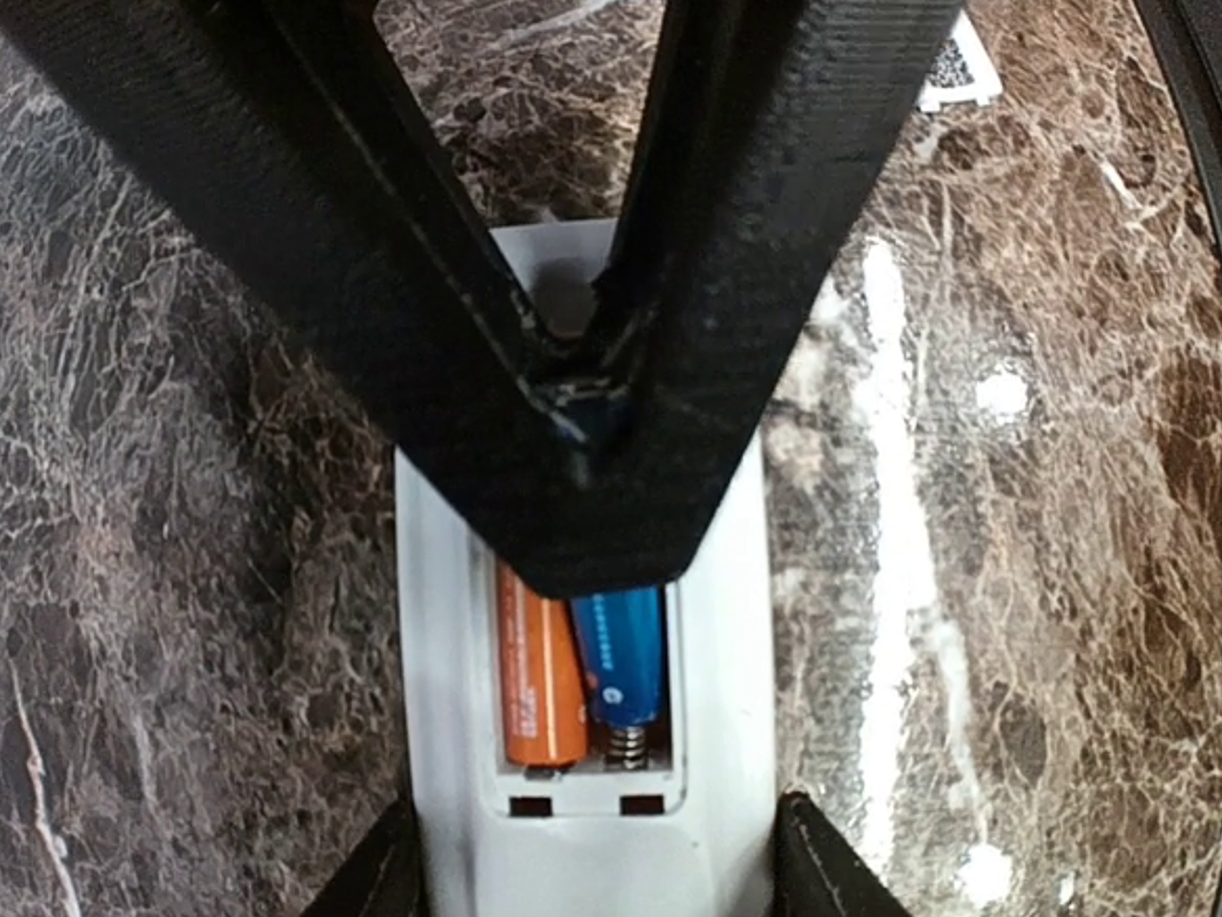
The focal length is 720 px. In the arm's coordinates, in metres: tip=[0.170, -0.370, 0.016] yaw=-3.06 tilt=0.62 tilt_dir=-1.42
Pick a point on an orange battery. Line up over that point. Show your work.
Orange battery: at (540, 664)
Spot straight below the gripper: (602, 833)
Gap right in the picture ~ -0.007 m
Gap up in the picture ~ 0.027 m
Picture right, in the arm's axes = (cos(yaw), sin(yaw)) = (cos(-3.06), sin(-3.06)) = (-0.997, -0.082)
Picture up, in the arm's axes = (-sin(yaw), cos(yaw)) = (0.082, -0.997)
Move = gap right * picture right + gap up * picture up = -0.007 * (-0.997, -0.082) + 0.027 * (0.082, -0.997) = (0.009, -0.026) m
Target = tip + move = (0.170, -0.370) + (0.009, -0.026) = (0.179, -0.396) m
Length of the move = sqrt(0.009**2 + (-0.026)**2) = 0.028 m
Already lined up (within 0.02 m)? 0.028 >= 0.02, so no
